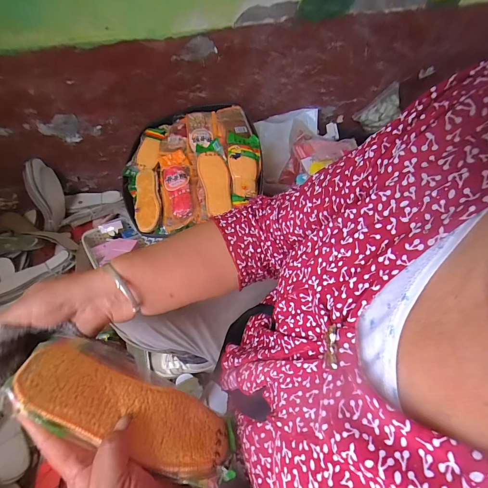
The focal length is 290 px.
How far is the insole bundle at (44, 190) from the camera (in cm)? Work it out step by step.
Endpoints: (27, 161), (58, 230)
Actual size ≈ 25.4 cm
Apparent size = sqrt((58 - 27)^2 + (230 - 161)^2) = 76 px
Depth = focal length * actual size / apparent size = 290 * 25.4 / 76 = 96.9 cm
